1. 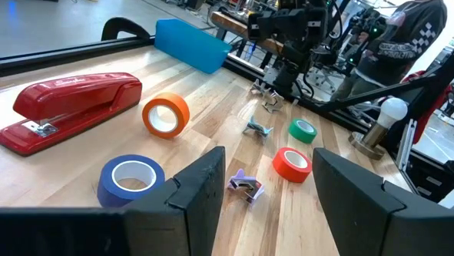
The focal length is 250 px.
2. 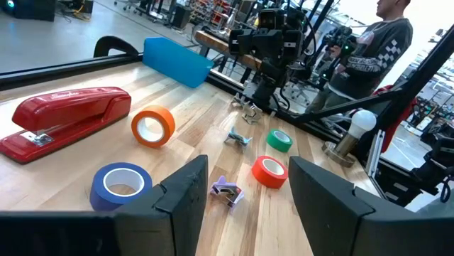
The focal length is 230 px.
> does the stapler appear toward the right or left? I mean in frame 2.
Left
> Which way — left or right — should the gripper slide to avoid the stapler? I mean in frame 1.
Right
